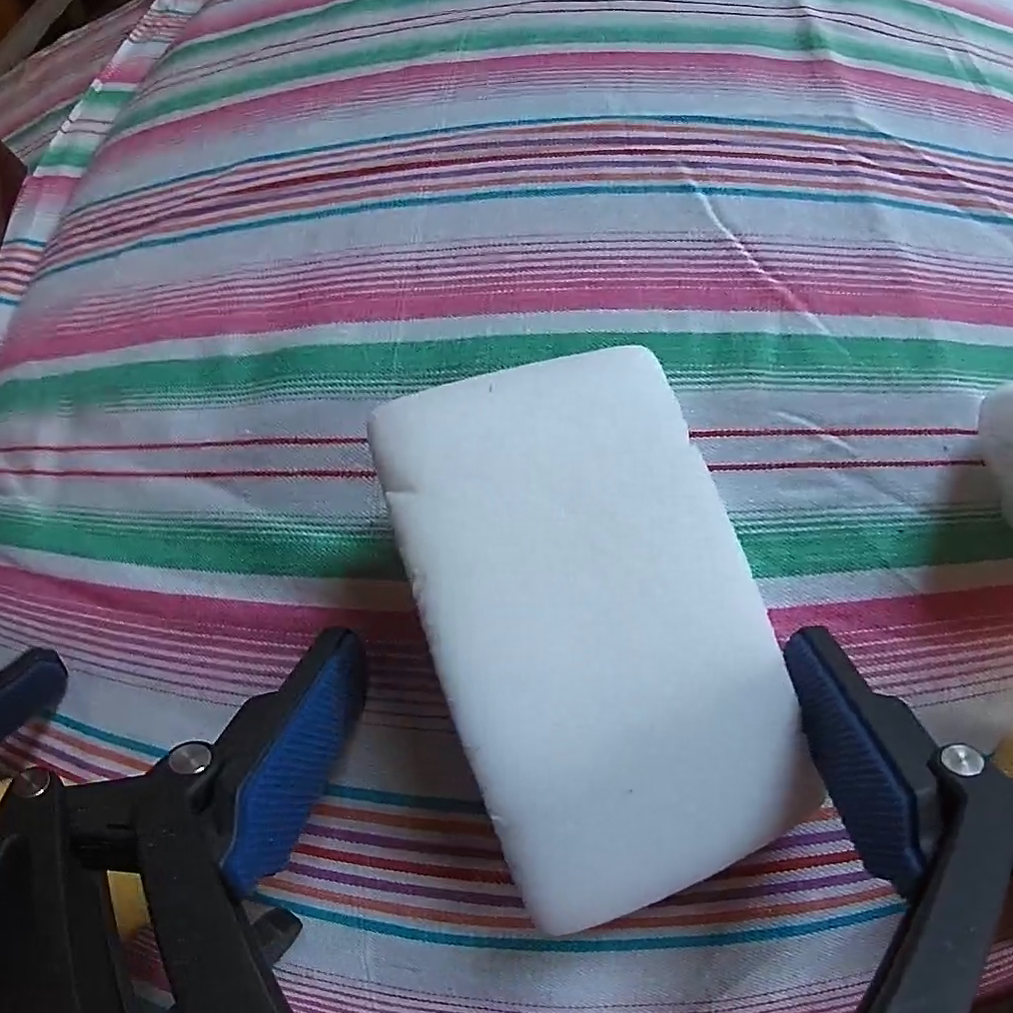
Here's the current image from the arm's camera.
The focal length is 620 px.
So which is further, the white foam block or the striped desk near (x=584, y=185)? The striped desk.
To grasp the white foam block, what opening width is needed (metres)? 0.054 meters.
